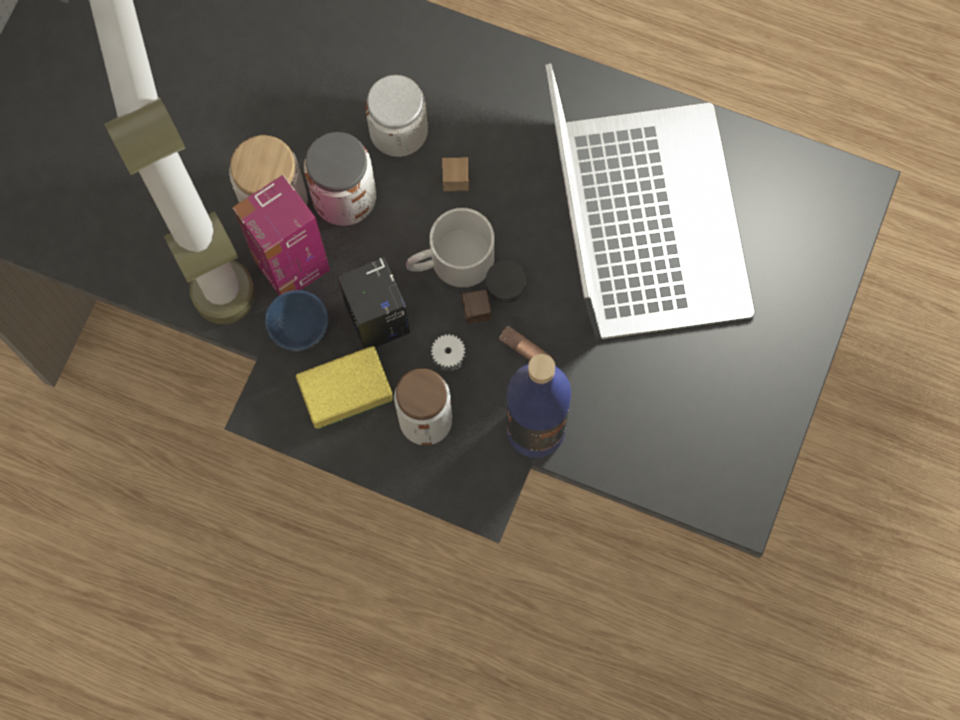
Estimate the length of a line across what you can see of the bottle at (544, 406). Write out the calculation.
True size ≈ 7.3 cm
Opposite edges: (507, 406), (568, 406)
Size in the image = 568 - 507 = 61 px
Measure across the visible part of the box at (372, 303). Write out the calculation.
True size ≈ 6.9 cm
Opposite edges: (349, 314), (399, 293)
Size in the image = √((399 - 349)² + (314 - 293)²) = 54 px
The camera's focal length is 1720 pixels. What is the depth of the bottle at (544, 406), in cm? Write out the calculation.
Depth = focal length · true size / size in the image = 1720 · 7.3 / 61 = 205.8 cm
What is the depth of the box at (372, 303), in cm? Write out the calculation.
Depth = focal length · true size / size in the image = 1720 · 6.9 / 54 = 219.8 cm
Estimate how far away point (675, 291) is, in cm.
228.1
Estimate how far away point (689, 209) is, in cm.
231.4
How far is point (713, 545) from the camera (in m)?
3.055
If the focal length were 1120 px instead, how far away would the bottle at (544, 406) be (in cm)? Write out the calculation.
Depth = focal length · true size / size in the image = 1120 · 7.3 / 61 = 134.0 cm
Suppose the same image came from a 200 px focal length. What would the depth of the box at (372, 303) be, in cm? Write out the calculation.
Depth = focal length · true size / size in the image = 200 · 6.9 / 54 = 25.6 cm
